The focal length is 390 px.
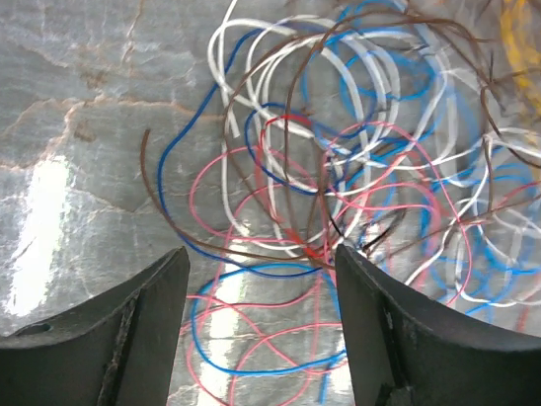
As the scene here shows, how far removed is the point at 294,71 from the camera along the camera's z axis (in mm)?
225

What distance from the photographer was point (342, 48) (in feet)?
0.78

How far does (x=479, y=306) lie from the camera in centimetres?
28.3

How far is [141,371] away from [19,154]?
0.445ft

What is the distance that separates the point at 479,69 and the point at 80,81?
258 mm

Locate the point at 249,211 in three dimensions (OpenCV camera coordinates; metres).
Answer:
(-0.012, 0.005, 0.218)

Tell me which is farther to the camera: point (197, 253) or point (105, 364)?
point (197, 253)

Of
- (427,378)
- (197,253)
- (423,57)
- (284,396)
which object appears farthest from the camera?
(423,57)

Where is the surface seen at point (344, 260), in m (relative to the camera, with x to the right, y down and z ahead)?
(0.025, 0.020, 0.133)

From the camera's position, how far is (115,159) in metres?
0.19

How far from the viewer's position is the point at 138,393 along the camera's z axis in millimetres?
90

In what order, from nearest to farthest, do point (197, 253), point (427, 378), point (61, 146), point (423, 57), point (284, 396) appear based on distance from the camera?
1. point (427, 378)
2. point (61, 146)
3. point (197, 253)
4. point (284, 396)
5. point (423, 57)

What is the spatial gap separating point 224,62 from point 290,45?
42mm

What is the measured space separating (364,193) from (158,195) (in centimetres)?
12.5

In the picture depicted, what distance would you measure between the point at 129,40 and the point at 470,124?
0.23 meters

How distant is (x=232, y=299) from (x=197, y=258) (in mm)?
31

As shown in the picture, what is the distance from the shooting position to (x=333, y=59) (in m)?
0.23

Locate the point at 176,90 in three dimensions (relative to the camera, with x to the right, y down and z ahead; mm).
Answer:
(-49, -59, 202)

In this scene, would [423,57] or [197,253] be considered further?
[423,57]

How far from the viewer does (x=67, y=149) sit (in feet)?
0.60

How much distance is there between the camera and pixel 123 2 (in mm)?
191

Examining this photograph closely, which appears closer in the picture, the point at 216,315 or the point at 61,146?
the point at 61,146

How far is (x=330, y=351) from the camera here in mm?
239
